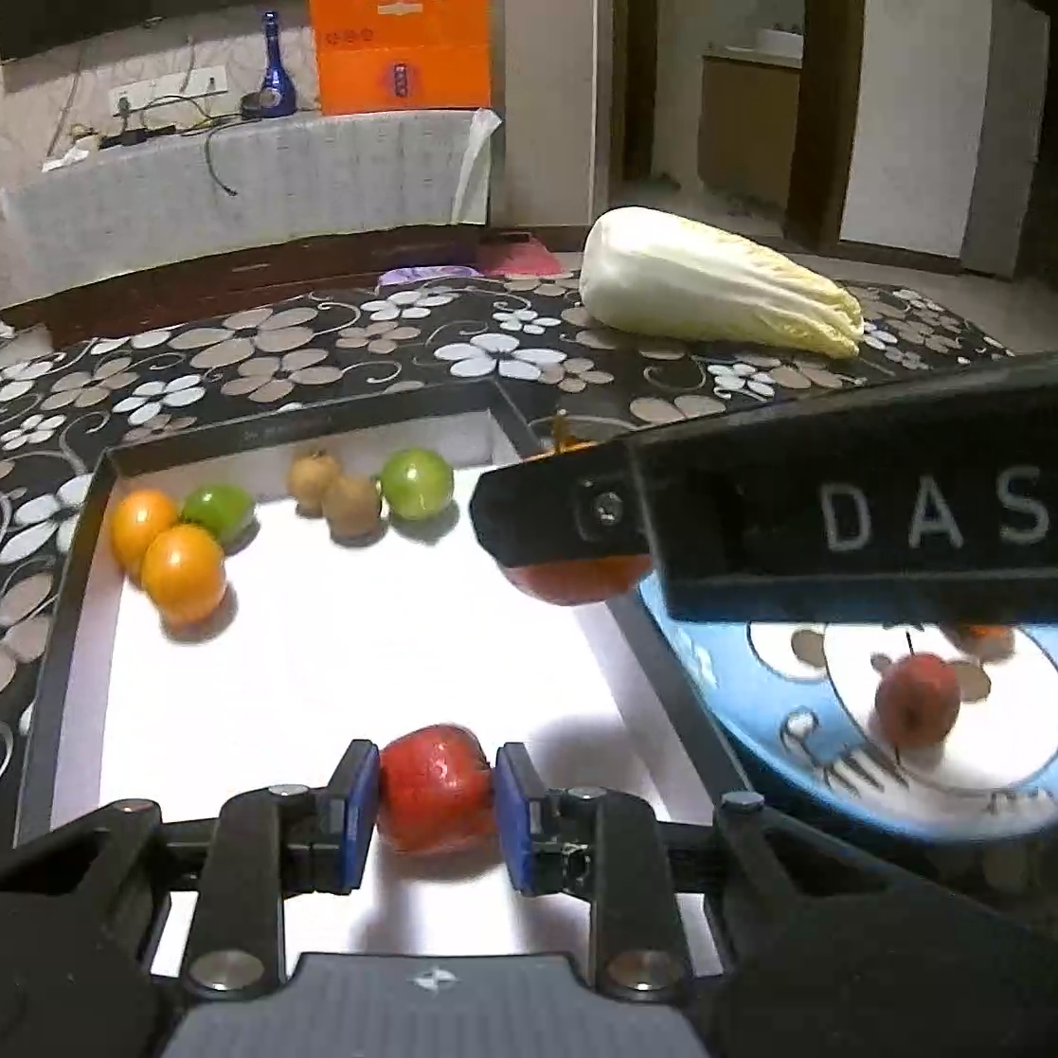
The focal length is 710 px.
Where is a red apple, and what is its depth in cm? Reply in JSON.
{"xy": [434, 789], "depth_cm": 14.7}
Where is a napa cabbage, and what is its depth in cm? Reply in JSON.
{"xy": [719, 285], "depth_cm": 39.3}
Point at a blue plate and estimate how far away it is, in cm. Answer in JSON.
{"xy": [1008, 806], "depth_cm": 16.2}
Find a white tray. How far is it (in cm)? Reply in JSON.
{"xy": [344, 653], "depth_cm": 24.2}
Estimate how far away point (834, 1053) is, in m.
0.043
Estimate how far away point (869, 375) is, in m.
0.412
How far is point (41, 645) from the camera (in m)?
0.254
